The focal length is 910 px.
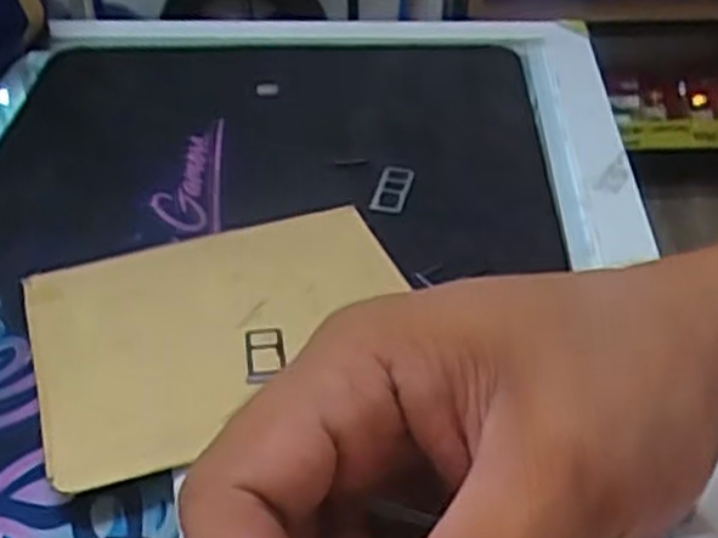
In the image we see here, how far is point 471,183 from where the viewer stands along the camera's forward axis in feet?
1.57

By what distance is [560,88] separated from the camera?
2.011ft

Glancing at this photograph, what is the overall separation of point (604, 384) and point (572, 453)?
0.02m

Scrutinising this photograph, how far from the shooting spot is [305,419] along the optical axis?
0.17 meters

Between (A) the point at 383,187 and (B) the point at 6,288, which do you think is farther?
(A) the point at 383,187

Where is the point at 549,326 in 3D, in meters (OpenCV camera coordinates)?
(0.038, 0.011, 0.183)

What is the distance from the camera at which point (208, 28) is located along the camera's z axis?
684mm

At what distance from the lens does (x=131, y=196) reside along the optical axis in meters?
0.48

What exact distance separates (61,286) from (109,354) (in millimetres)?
61

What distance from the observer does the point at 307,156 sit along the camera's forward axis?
0.52 m

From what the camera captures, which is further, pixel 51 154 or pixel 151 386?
pixel 51 154

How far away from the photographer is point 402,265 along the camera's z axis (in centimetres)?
42.1

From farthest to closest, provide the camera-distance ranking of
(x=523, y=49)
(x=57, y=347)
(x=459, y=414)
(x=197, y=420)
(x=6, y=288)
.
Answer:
(x=523, y=49) → (x=6, y=288) → (x=57, y=347) → (x=197, y=420) → (x=459, y=414)

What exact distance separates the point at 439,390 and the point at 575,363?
0.088ft

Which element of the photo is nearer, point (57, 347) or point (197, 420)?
point (197, 420)

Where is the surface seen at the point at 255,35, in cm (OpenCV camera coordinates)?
(-7.6, -17.2, 67.1)

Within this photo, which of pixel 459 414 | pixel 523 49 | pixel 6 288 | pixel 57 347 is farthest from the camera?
pixel 523 49

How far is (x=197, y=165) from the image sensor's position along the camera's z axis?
0.50 metres

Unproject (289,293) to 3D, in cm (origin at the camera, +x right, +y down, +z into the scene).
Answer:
(-3.0, 1.1, 40.0)

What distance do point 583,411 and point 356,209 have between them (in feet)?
0.96

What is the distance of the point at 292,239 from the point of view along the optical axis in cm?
43.4

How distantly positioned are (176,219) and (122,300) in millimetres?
70

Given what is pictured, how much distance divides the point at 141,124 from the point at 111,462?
27.9cm
